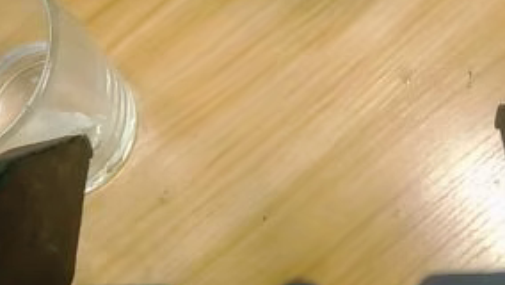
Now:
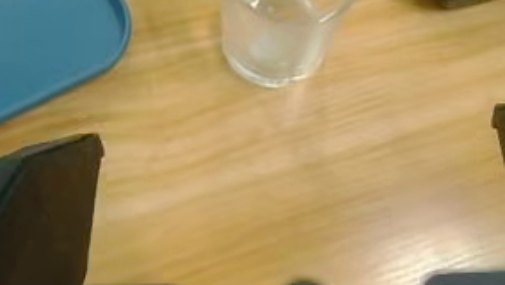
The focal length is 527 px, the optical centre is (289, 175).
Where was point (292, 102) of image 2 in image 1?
[118, 206]
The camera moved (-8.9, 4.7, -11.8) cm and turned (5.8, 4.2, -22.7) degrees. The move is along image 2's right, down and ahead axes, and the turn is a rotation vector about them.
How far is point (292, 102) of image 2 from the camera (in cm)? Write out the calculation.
Same point in image 1: (118, 206)
Lens distortion: small
Without the rotation = (118, 206) rotated by (-5.8, -4.2, 22.7) degrees = (65, 181)
Shift in x = 65 - 292 = -227 px
Pixels from centre = 65 - 289 = -224 px
Depth = (focal length * move right - pixels from centre * move ahead) / shift = (527 * (-8.9) - (-224) * (-11.8)) / (-227) = (-4690.3 - 2643.2) / (-227) = -7333.5 / (-227) = 32.3 cm
